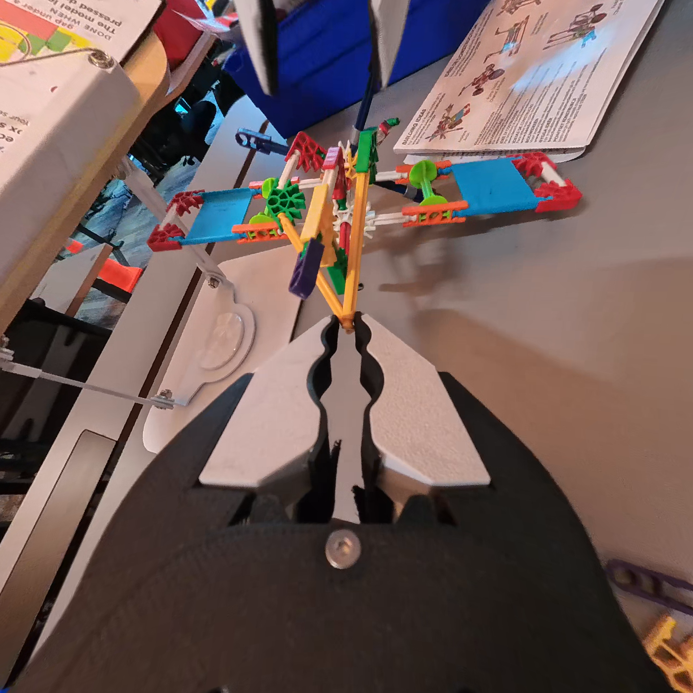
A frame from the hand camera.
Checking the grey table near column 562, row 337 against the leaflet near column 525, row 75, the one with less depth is the grey table.
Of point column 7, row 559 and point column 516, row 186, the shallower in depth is point column 516, row 186.
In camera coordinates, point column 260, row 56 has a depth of 5.2in.
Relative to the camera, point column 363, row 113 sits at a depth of 7.3in.
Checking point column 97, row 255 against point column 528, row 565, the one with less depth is point column 528, row 565.
